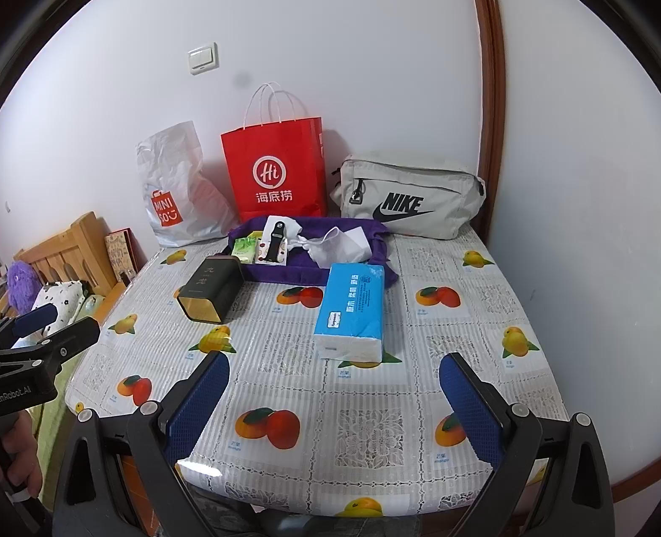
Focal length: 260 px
The camera sees the surface at (158, 216) at a depth of 0.578 m.
Of the surface at (512, 301) and the surface at (300, 80), the one farther from the camera is the surface at (300, 80).
The extra depth of the surface at (446, 156) over the surface at (150, 350) is 0.299 m.
From the lens, the surface at (158, 293) is about 0.495 m away.
Between the surface at (512, 301) and the surface at (158, 216), the distance is 0.853 m.
The surface at (429, 292) appears at a camera distance of 0.441 m.
